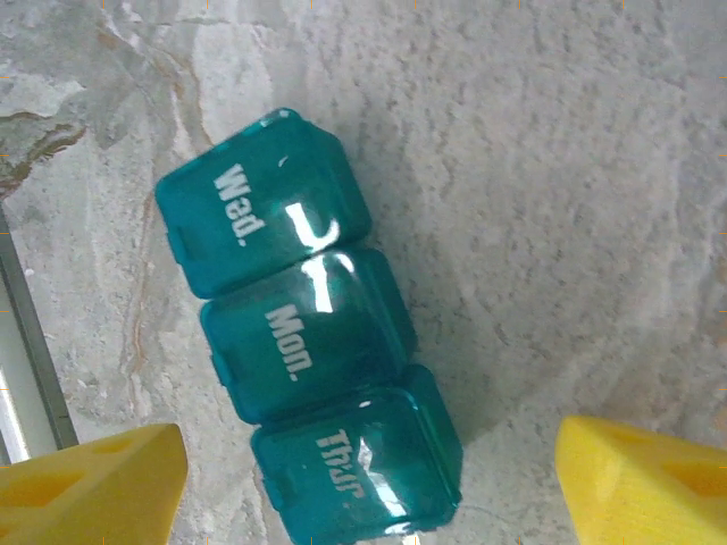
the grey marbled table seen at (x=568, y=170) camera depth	9.2 centimeters
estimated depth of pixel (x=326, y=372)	9.0 centimeters
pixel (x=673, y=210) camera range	8.7 centimeters
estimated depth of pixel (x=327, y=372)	9.0 centimeters
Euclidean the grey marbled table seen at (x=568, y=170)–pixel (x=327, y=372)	6.5 centimeters
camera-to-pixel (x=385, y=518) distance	9.0 centimeters
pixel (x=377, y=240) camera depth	10.6 centimeters
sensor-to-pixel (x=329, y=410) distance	9.1 centimeters
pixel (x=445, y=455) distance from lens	8.8 centimeters
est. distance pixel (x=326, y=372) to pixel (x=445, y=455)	2.9 centimeters
